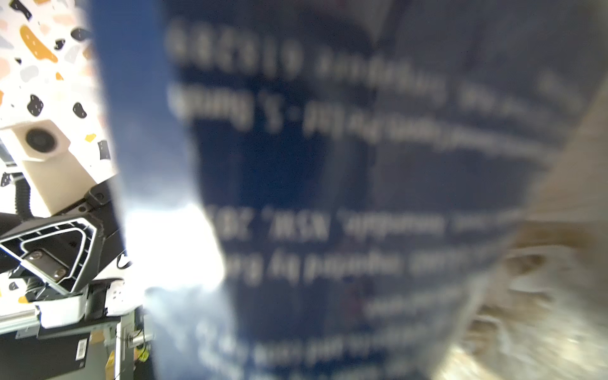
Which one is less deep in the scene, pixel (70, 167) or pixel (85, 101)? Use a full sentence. Of the two, pixel (70, 167) and pixel (85, 101), the one nearest the camera is pixel (70, 167).
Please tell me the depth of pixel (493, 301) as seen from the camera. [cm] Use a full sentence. The distance from the camera to pixel (493, 301) is 11.8 cm.
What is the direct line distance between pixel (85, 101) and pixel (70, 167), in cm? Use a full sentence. The Euclidean distance from pixel (85, 101) to pixel (70, 167) measures 52.1 cm.
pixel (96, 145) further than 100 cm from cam no
